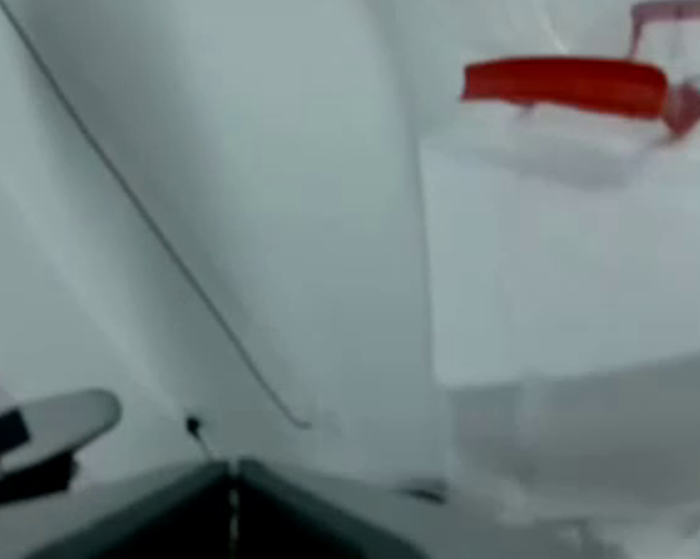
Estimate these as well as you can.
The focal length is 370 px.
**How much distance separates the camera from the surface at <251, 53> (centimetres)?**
Roughly 32.0 cm.

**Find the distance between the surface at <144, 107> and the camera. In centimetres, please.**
Roughly 35.6 cm.

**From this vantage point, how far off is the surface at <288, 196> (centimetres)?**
Roughly 40.7 cm.

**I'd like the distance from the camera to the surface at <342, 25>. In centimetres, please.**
Roughly 29.8 cm.

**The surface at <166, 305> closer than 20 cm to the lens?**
No.

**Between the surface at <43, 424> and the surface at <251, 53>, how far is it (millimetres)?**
Roughly 352 mm.

